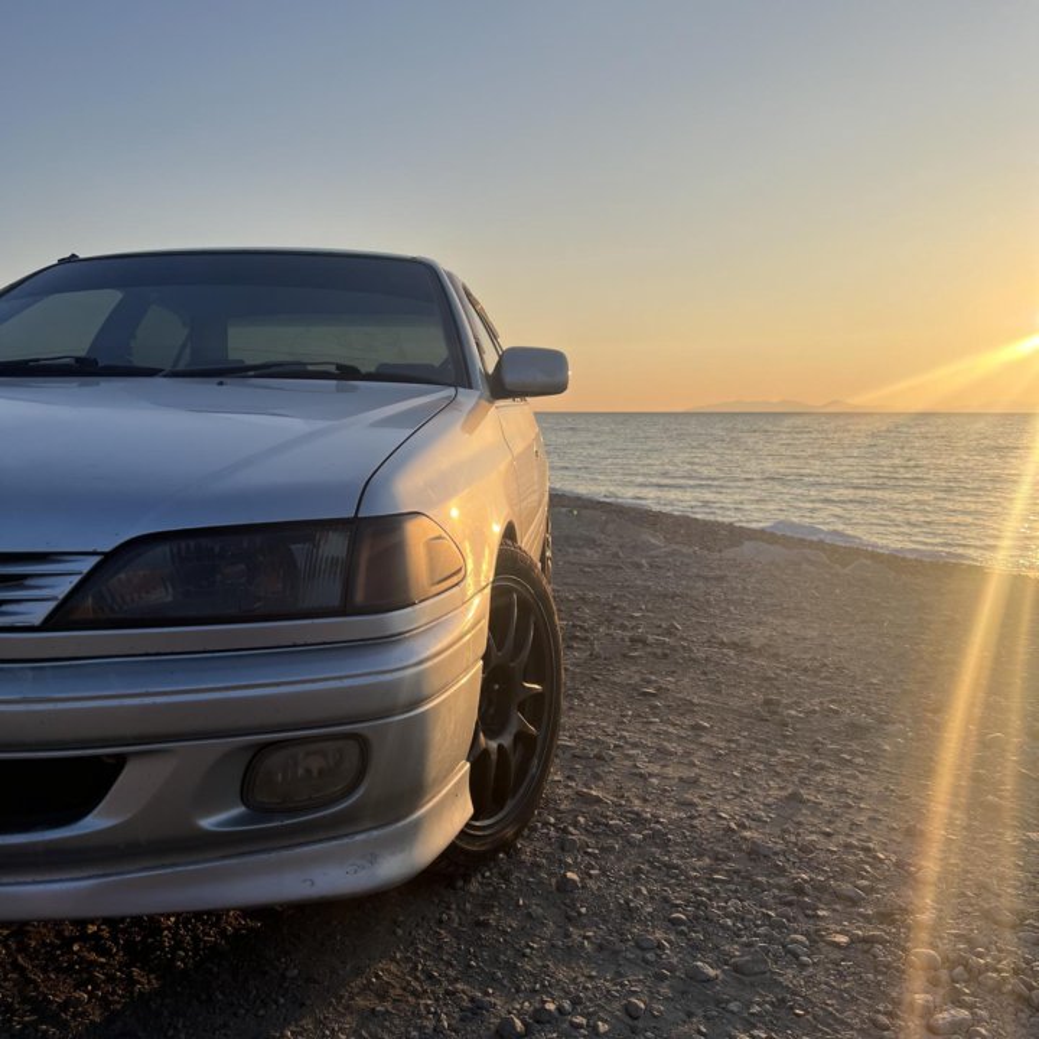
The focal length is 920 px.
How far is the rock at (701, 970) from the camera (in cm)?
184.8
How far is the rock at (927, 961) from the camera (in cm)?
189.0
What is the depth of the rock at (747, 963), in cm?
188.5
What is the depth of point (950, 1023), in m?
1.70
